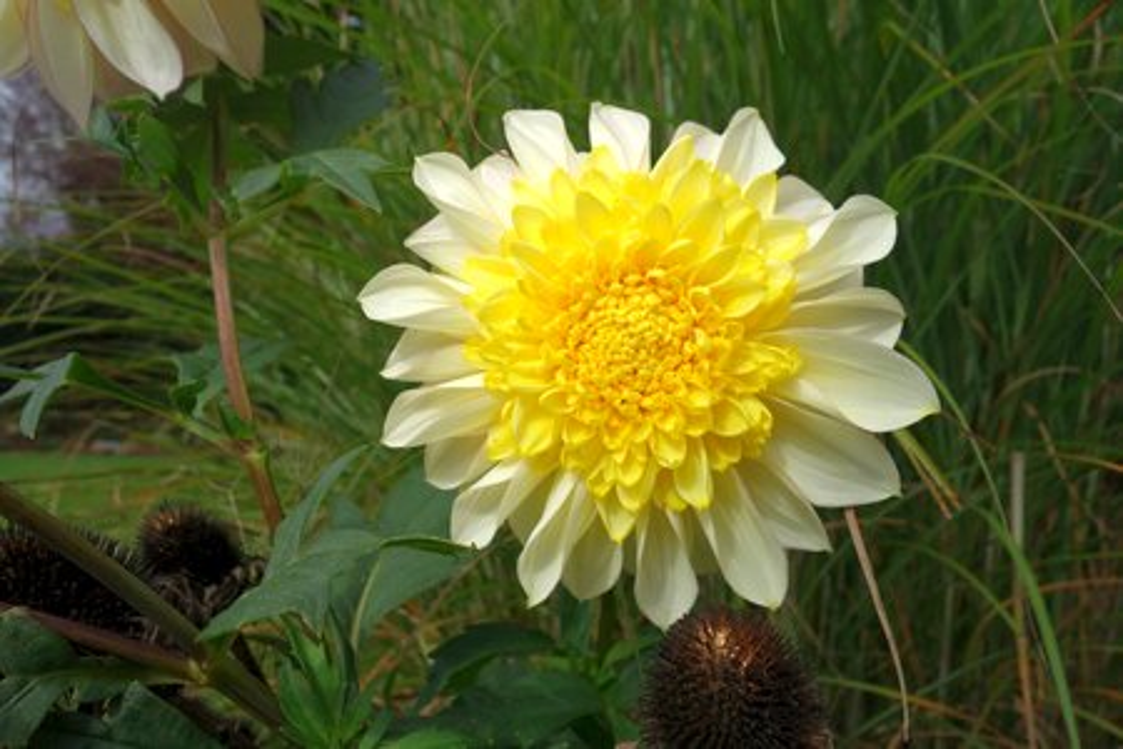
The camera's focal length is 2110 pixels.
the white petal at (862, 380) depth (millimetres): 436
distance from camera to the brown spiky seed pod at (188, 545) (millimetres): 485
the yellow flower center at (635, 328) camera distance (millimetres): 447
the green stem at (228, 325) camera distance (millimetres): 500
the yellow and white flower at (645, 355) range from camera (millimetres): 447
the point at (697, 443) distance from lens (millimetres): 440
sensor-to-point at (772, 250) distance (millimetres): 441
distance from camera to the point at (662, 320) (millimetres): 447
